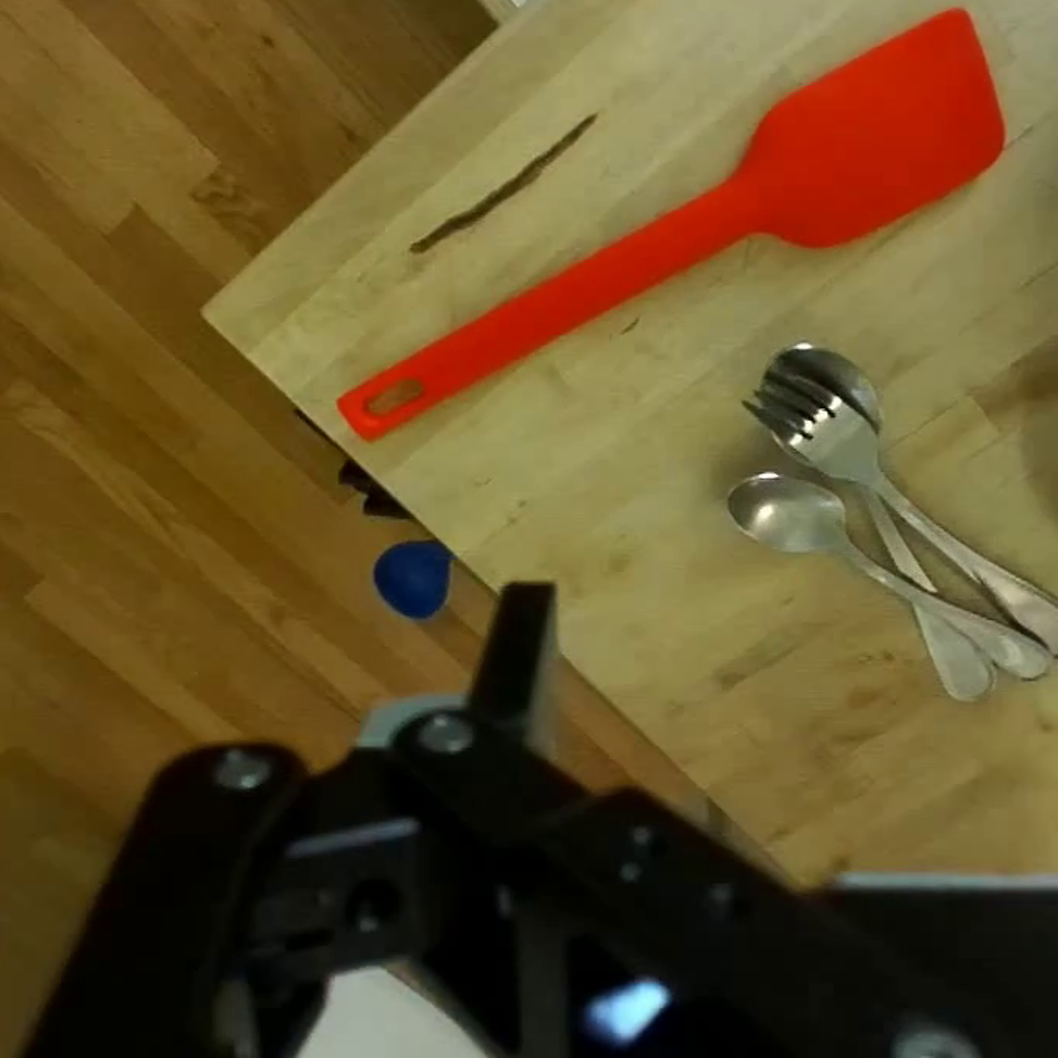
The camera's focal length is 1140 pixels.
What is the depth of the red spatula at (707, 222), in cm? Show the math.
Real size ≈ 25.8 cm
Opposite edges: (338, 407), (992, 80)
Size in pixels = √((992 - 338)² + (407 - 80)²) = 731 px
Depth = focal length · real size / size in pixels = 1140 · 25.8 / 731 = 40.2 cm
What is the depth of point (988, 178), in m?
0.394
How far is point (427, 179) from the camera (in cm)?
39.9
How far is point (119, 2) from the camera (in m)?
1.221
